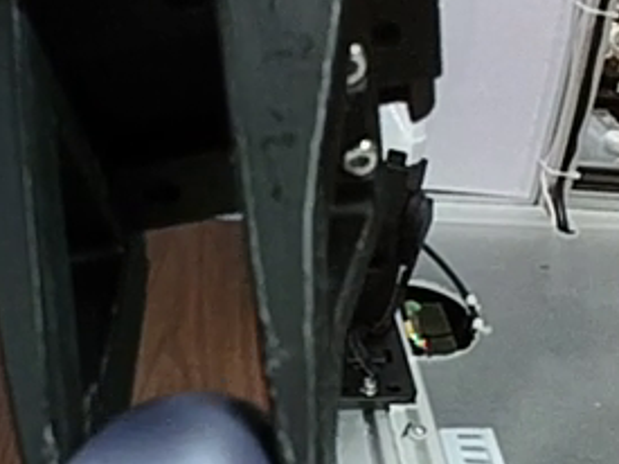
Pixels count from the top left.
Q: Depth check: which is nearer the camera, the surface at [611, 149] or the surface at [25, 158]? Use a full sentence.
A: Of the surface at [611, 149] and the surface at [25, 158], nearest the camera position is the surface at [25, 158].
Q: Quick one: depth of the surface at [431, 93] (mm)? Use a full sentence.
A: The camera is separated from the surface at [431, 93] by 156 millimeters.
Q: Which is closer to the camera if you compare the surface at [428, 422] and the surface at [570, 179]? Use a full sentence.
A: When the surface at [428, 422] and the surface at [570, 179] are compared by distance to the camera, the closer is the surface at [428, 422].
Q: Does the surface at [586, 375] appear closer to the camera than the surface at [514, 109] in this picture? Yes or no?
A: Yes
